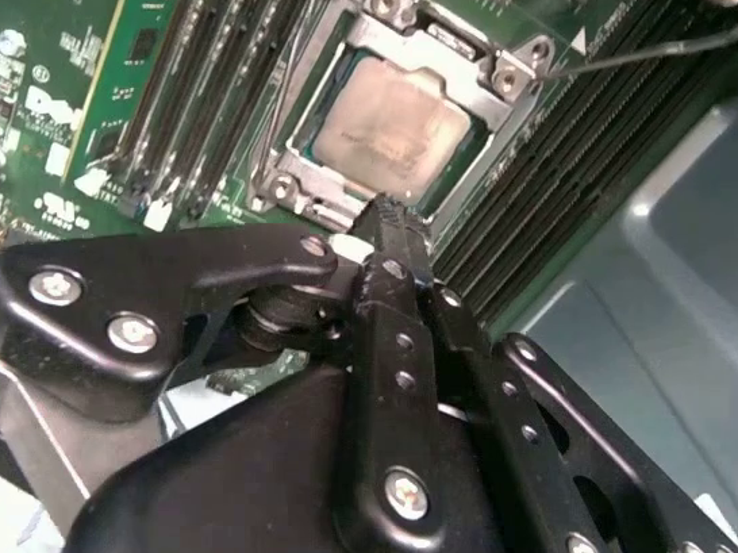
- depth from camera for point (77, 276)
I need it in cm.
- 7.2 centimeters.
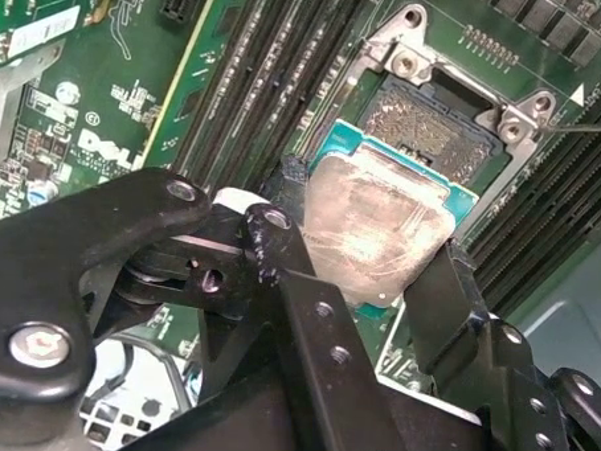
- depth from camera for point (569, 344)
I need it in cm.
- 20.5 centimeters.
